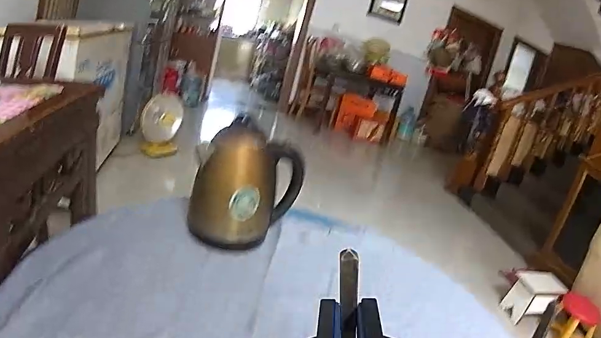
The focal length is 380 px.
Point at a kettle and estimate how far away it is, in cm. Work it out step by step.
Location: (235, 211)
Edge pixels: (201, 240), (268, 142)
Apparent size = sqrt((268 - 201)^2 + (240 - 142)^2) = 119 px
Physical size ≈ 20.9 cm
Depth = focal length * physical size / apparent size = 380 * 20.9 / 119 = 66.7 cm
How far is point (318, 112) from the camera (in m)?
4.377
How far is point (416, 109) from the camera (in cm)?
500.2
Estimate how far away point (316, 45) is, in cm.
420.2
